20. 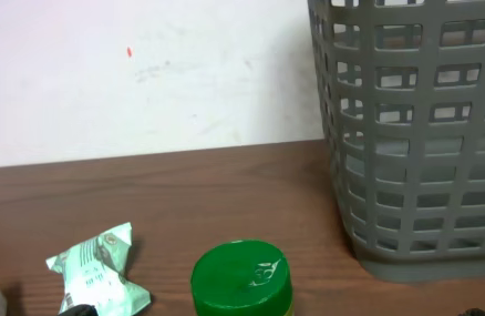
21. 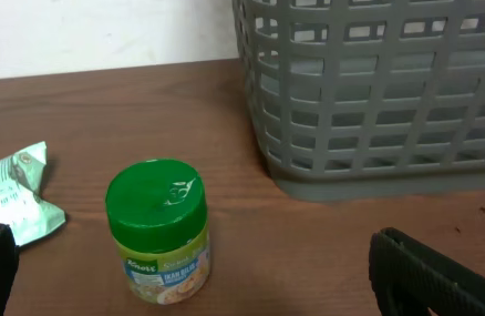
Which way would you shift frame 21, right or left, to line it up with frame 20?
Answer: Right
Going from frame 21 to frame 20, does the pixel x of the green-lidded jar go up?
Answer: Yes
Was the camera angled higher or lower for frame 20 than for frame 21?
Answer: Higher
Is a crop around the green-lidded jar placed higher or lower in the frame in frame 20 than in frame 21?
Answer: Lower
